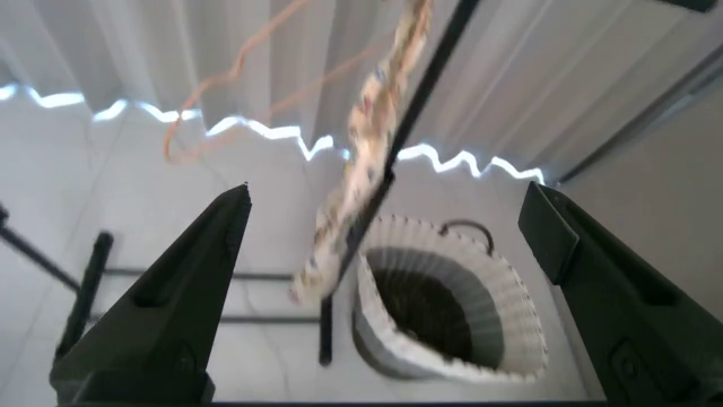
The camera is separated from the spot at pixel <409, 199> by 1.51 metres.
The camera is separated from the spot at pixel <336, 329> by 1.17 metres.
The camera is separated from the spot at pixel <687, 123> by 1.12 metres.
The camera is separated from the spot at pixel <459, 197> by 1.59 metres.
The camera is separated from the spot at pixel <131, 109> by 1.40 metres.
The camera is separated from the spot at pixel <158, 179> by 1.30 metres.
